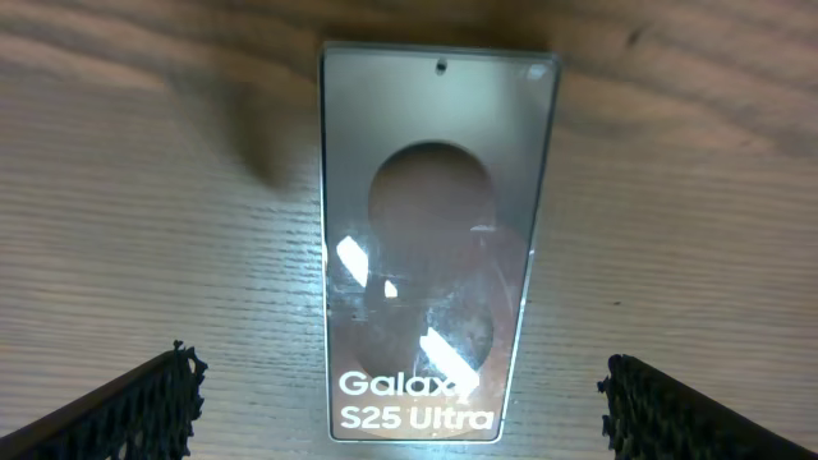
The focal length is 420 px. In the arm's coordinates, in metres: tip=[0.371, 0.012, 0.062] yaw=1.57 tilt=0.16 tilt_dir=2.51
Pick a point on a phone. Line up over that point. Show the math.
Phone: pixel (435, 192)
Spot straight below the gripper: (393, 266)
Offset right in the picture ≈ 0.015 m
Offset up in the picture ≈ 0.029 m
Picture right, in the arm's axes = (cos(yaw), sin(yaw)) = (cos(1.57), sin(1.57)) = (0.001, 1.000)
Picture up, in the arm's axes = (-sin(yaw), cos(yaw)) = (-1.000, 0.001)
Move = offset right · picture right + offset up · picture up = 0.015 · (0.001, 1.000) + 0.029 · (-1.000, 0.001) = (-0.029, 0.015) m
Target = tip + move = (0.371, 0.012) + (-0.029, 0.015) = (0.342, 0.027) m
Distance to move = √((-0.029)² + 0.015²) = 0.033 m
Already lined up (within 0.02 m)? 0.033 ≥ 0.02, so no
